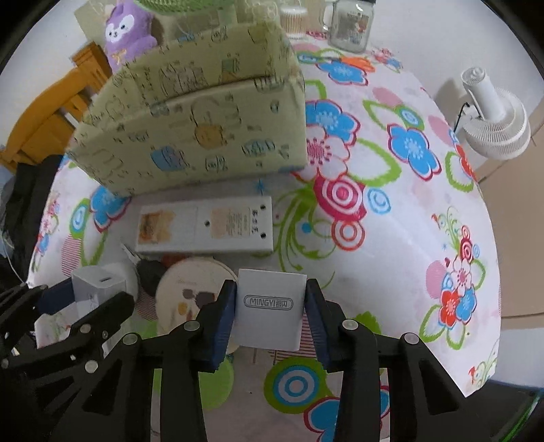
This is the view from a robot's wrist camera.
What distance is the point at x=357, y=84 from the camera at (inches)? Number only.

9.2

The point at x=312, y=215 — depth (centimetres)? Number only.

17.7

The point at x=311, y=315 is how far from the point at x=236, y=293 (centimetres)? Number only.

4.3

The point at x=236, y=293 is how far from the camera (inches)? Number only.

4.4

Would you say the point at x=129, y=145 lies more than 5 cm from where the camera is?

Yes

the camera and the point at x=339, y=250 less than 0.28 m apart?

Yes

